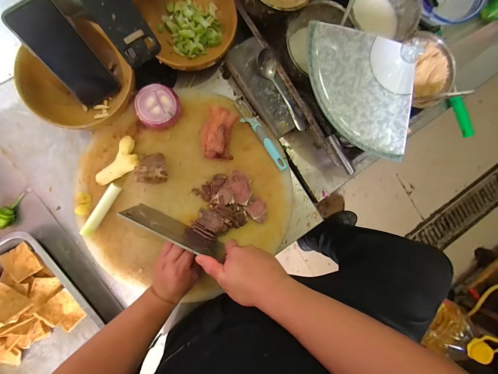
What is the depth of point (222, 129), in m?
0.436
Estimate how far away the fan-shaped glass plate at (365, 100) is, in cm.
43.5
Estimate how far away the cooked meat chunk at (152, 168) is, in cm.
44.2
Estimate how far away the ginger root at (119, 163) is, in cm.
44.2
